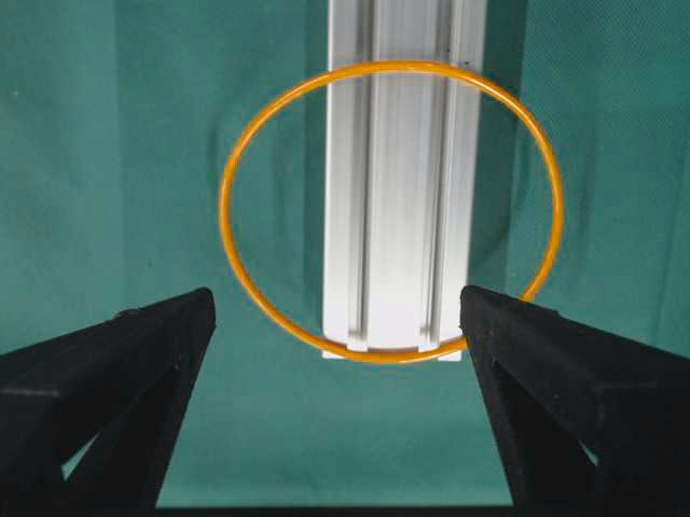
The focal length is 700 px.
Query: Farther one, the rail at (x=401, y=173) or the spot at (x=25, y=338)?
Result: The spot at (x=25, y=338)
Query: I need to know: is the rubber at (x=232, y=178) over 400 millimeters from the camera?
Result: Nope
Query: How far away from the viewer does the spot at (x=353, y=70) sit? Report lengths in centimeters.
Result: Around 27.2 centimeters
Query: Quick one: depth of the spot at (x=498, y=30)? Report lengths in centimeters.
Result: Around 29.3 centimeters
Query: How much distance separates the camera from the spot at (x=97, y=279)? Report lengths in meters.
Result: Around 0.332 meters
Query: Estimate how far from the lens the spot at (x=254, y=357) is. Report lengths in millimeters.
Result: Around 353 millimeters
